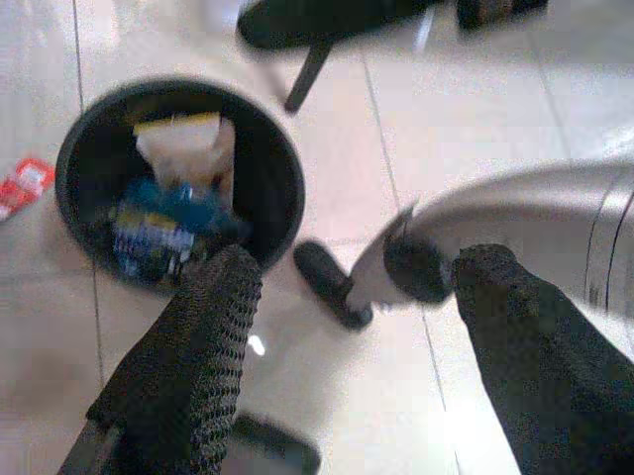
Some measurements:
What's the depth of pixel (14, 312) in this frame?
55.6 cm.

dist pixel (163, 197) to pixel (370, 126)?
47.9 cm.

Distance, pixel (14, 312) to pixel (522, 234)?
63.9 cm.

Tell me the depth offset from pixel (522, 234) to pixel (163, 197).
22.4 cm.

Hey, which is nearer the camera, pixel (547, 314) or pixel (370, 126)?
Pixel (547, 314).

